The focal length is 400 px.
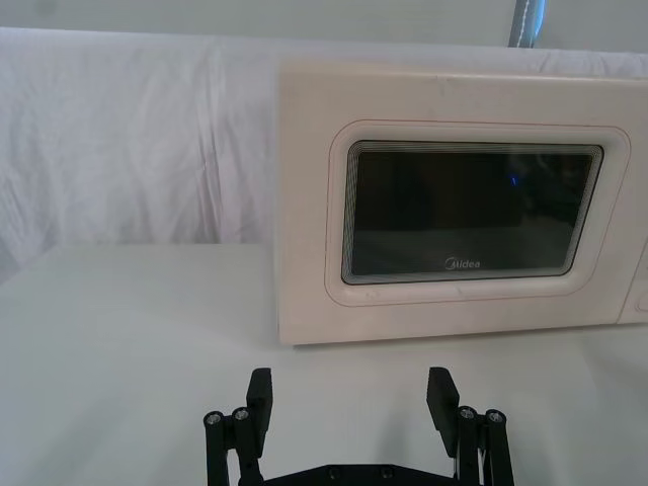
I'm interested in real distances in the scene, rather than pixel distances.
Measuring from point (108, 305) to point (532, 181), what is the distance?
1.499ft

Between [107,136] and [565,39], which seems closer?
[107,136]

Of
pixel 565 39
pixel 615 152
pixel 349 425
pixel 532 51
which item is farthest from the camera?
pixel 565 39

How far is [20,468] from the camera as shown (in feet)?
0.879

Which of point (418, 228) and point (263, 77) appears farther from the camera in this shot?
point (263, 77)

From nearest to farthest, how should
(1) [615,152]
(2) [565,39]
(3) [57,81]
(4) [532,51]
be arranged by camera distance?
(1) [615,152], (3) [57,81], (4) [532,51], (2) [565,39]

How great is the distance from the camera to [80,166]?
24.70 inches

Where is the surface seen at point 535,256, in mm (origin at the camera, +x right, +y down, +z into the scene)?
(196, 12, 375)

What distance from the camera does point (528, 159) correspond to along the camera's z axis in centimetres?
33.3

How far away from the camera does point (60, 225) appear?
2.149 feet

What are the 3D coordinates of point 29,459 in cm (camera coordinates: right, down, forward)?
(-20.4, 14.8, 27.4)

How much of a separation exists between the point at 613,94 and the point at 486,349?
244mm

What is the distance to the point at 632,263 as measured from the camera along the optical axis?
0.387 meters

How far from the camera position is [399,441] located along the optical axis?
291 mm

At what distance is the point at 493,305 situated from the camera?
38.0 centimetres

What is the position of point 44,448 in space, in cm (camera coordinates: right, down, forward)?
(-20.0, 14.5, 28.1)

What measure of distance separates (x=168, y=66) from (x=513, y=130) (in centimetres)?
50.3

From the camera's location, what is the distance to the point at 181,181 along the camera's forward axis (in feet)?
2.137

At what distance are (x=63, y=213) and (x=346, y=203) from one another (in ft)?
1.817

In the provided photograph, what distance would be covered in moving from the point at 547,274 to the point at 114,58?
0.635 meters

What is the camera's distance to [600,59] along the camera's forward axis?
660 millimetres

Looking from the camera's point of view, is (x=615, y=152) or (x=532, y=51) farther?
(x=532, y=51)

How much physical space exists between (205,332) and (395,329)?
193mm
